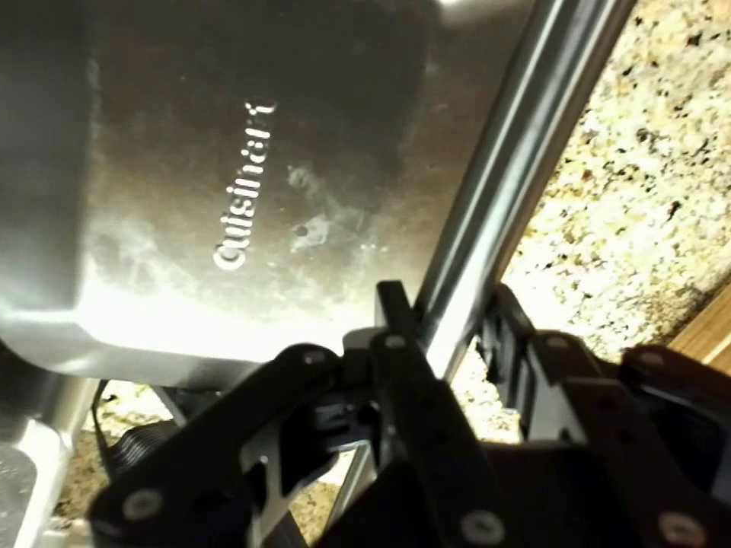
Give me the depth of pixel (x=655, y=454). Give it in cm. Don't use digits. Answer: nine centimetres
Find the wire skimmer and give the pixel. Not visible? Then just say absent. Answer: absent
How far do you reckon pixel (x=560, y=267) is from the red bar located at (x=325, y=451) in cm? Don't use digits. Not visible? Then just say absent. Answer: absent
